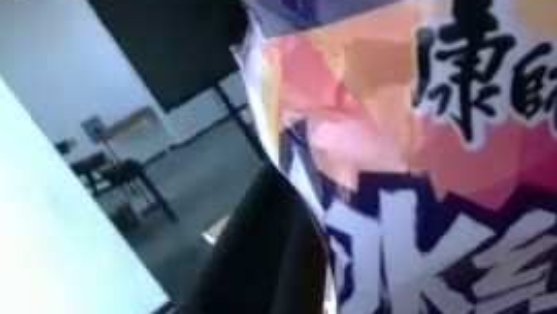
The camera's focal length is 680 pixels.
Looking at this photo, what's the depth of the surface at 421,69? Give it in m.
0.06 m
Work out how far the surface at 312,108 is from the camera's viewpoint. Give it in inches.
3 in
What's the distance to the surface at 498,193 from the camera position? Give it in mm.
66 mm
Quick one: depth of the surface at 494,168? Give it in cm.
6 cm
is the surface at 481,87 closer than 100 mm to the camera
yes
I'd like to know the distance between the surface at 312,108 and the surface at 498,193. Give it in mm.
21 mm
